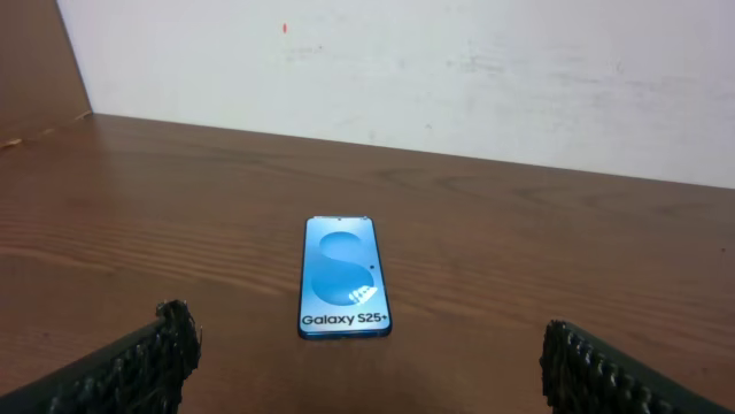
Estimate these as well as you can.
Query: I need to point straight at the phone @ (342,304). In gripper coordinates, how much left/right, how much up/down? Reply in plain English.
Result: The in-plane displacement from the gripper axis to the phone @ (342,304) amounts to 2.2 centimetres to the left and 13.6 centimetres down.
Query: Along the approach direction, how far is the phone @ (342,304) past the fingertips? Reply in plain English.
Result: To be level with the phone @ (342,304), the gripper must still advance 17.3 centimetres.
